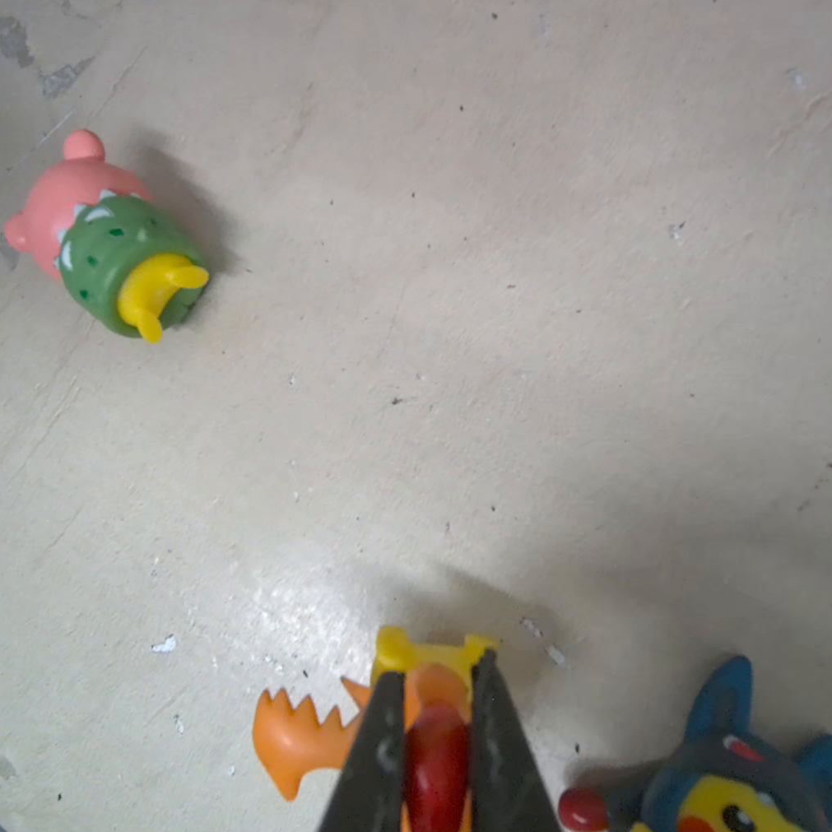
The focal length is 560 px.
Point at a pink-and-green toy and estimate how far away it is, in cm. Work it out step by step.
Position in the image: (92, 230)
Opposite edges: (69, 293), (151, 198)
Span in pixels = √((151 - 69)² + (293 - 198)²) = 125 px
Actual span ≈ 3.8 cm
Distance = focal length × actual span / span in pixels = 560 × 3.8 / 125 = 17.0 cm
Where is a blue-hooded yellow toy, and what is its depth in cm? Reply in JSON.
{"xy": [722, 820], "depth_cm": 11.4}
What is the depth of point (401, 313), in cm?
18.3
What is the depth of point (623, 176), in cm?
17.0
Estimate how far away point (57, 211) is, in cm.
17.5
